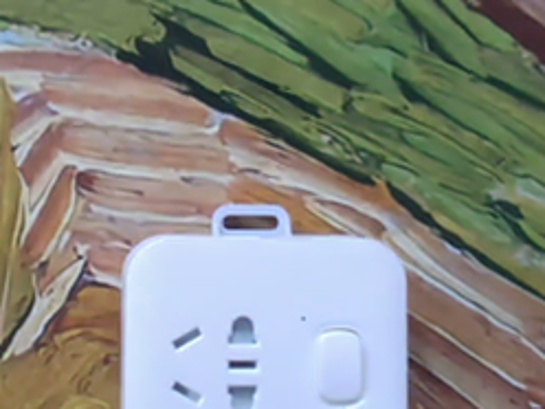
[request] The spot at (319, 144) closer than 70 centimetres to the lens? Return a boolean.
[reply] True
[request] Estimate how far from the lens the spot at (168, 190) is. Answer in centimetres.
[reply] 27.3
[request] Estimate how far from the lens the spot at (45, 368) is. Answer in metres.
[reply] 0.267
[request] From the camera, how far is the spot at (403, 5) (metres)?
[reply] 0.286
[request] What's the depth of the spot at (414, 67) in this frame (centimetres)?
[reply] 28.6
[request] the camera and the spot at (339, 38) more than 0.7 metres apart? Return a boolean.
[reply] False
